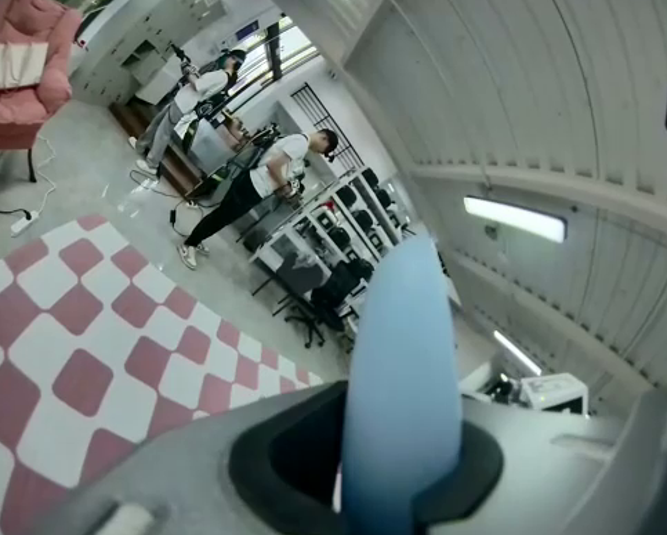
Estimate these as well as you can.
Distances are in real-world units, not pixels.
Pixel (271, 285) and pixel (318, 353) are 1.12 metres apart.
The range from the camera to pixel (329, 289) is 2.66 metres.
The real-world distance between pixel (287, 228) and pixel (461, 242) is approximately 3.29 metres.
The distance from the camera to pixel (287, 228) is 2.71 metres.
